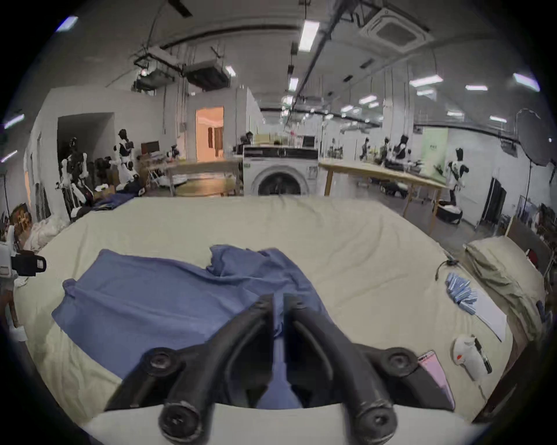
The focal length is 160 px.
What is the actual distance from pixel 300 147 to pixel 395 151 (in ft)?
11.641

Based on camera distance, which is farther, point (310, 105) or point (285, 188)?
point (310, 105)

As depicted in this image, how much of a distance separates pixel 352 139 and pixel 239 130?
4.875m

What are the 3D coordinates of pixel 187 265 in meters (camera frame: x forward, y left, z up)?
(0.340, 0.212, -0.101)

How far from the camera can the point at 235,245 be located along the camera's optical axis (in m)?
0.466

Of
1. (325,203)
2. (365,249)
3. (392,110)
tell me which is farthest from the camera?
(392,110)

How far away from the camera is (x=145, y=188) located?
2.912m

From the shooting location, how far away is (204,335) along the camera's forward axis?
216 millimetres

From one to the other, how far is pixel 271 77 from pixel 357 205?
805.2 cm

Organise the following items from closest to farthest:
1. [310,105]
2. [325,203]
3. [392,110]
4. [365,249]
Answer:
[365,249] < [325,203] < [392,110] < [310,105]

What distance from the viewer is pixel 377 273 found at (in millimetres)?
368

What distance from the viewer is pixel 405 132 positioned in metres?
4.314

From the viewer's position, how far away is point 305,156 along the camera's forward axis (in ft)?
3.897

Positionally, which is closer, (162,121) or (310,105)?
(162,121)

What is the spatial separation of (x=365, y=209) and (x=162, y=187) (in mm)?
4282

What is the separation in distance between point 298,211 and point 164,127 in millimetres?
6403

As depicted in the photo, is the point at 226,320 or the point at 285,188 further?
the point at 285,188

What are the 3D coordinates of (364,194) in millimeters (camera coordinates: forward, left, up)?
(3376, -1955, 631)

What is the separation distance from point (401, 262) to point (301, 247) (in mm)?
316

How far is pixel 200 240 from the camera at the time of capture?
1.576 feet

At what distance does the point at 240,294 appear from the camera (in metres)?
0.293

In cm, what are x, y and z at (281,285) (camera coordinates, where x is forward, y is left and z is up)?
(32.2, -0.6, -12.8)

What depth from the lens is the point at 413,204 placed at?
3.013m
